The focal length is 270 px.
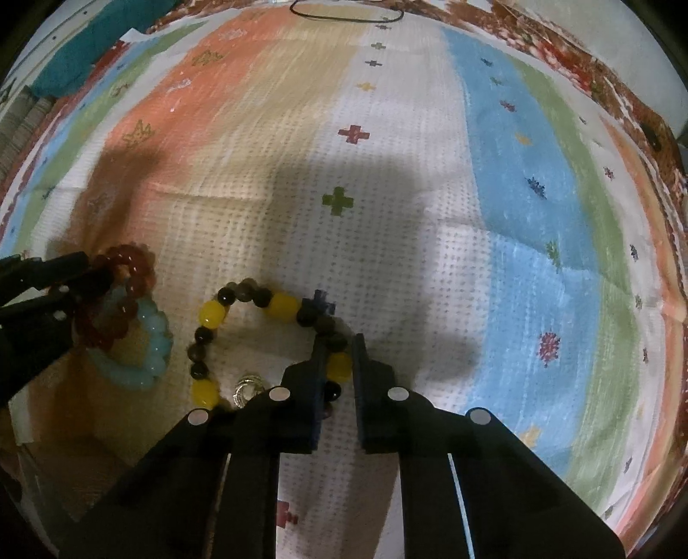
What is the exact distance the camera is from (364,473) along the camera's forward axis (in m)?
0.099

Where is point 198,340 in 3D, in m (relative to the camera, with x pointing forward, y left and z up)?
(0.114, 0.071, -0.029)

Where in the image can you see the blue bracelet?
[154,344]

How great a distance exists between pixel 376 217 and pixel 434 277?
0.043 meters

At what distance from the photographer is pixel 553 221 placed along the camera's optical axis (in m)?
0.141

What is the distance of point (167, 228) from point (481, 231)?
0.180 m

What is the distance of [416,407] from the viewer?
7.1cm

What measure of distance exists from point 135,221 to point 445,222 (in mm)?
191

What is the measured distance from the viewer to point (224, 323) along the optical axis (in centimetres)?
11.9

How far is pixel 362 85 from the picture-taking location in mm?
169

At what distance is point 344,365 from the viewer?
114 millimetres

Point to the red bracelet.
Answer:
[125,262]

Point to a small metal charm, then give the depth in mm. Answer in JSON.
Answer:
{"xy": [247, 389], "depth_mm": 110}

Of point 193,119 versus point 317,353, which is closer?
point 317,353

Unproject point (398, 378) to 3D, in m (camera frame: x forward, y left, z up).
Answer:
(0.111, -0.025, -0.043)

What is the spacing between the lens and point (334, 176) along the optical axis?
0.463 ft

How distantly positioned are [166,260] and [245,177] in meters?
0.067

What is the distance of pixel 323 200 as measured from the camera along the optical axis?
0.137 metres

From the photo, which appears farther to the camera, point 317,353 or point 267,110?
point 267,110
